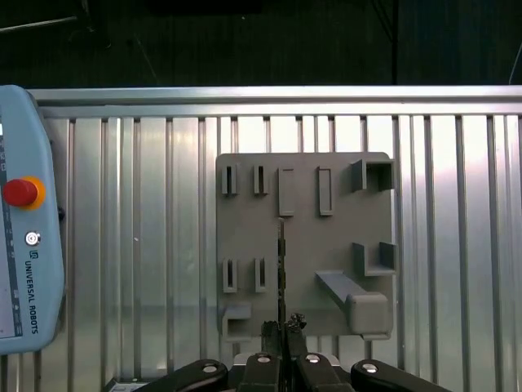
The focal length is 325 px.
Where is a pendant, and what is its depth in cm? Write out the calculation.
Position in the image: (24, 245)
Edges: (32, 96), (32, 351)
Apparent size = 351 - 96 = 255 px
Physical size: about 28.2 cm
Distance = focal length * physical size / apparent size = 325 * 28.2 / 255 = 35.9 cm
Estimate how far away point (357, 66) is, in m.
1.26
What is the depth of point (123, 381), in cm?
37.4
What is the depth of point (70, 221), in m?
0.39
